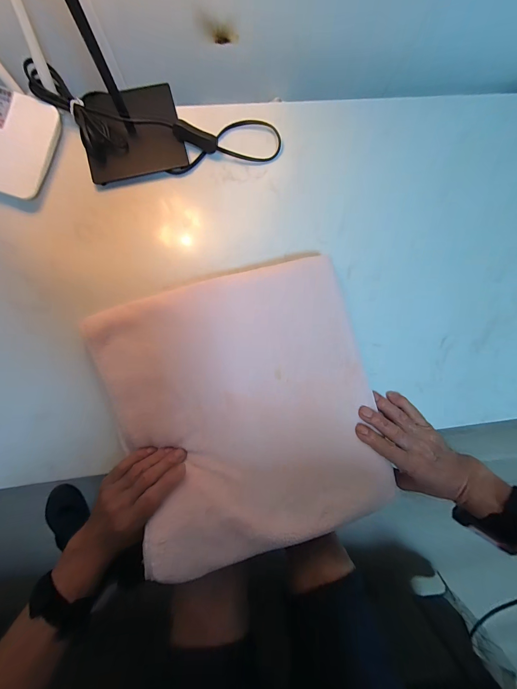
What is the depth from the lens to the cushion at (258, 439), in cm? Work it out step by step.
Edges: (206, 278), (276, 549)
Physical size across the view ~ 34.1 cm
Apparent size = sqrt((276 - 206)**2 + (549 - 278)**2) = 280 px
Focal length ~ 270 px
Distance from the camera = focal length * physical size / apparent size = 270 * 34.1 / 280 = 32.9 cm
